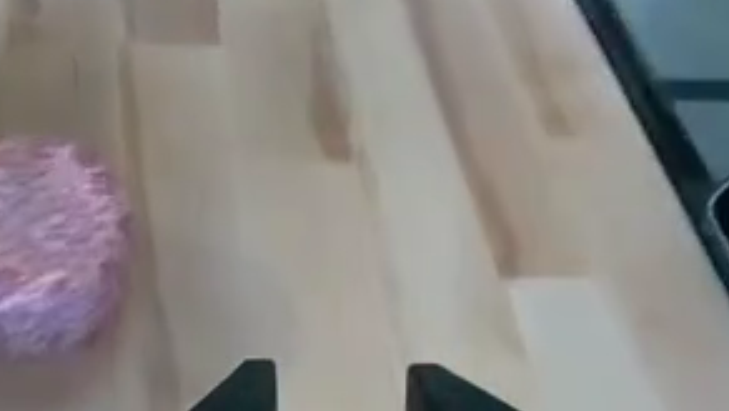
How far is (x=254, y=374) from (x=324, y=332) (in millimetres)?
177

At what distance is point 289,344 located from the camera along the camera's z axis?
26.8 cm

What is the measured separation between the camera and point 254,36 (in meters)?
0.36

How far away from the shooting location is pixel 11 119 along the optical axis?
294 millimetres

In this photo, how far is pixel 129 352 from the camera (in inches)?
9.84

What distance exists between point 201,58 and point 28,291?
0.16 meters

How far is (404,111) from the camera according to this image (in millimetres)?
356

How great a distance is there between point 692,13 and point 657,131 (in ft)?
4.38

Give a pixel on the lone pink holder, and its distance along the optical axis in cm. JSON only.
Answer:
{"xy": [21, 244], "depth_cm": 21.9}

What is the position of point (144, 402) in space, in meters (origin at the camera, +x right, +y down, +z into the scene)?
(-0.068, 0.061, 0.241)

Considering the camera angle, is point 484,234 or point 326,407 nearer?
point 326,407

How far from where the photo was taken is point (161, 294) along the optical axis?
0.27m

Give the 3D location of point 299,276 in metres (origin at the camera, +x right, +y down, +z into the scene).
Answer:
(-0.024, 0.026, 0.286)

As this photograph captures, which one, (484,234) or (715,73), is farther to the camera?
(715,73)

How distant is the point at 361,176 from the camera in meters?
0.33

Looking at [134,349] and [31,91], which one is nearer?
[134,349]

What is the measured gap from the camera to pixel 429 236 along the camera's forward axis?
0.32m

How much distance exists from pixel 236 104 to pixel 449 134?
0.09 m
